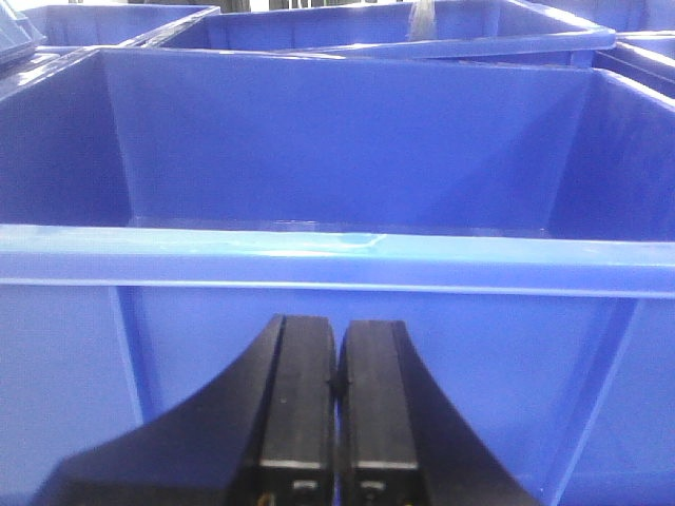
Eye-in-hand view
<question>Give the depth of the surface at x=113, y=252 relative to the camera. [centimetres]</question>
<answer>It's roughly 18.6 centimetres from the lens.</answer>
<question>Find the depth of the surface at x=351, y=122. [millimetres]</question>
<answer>495 millimetres from the camera.</answer>
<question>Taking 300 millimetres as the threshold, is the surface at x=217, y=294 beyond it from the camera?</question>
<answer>no</answer>
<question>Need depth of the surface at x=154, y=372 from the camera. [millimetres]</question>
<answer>I'd estimate 226 millimetres.</answer>
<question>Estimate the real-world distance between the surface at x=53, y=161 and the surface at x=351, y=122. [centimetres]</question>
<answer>It comes to 25.6 centimetres.</answer>
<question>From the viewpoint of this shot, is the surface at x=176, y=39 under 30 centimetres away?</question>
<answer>no</answer>
